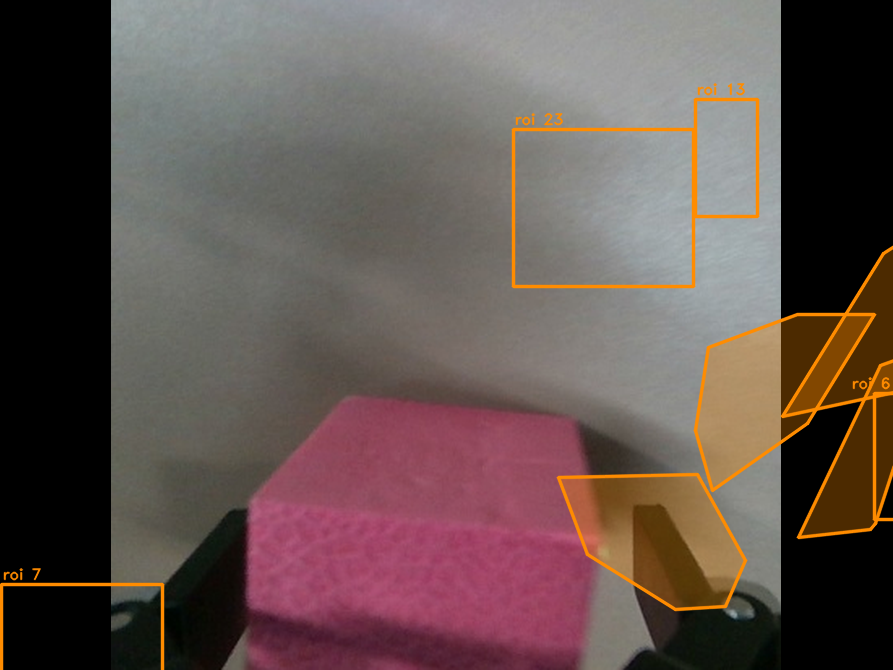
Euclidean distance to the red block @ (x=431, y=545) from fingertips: 63 millimeters
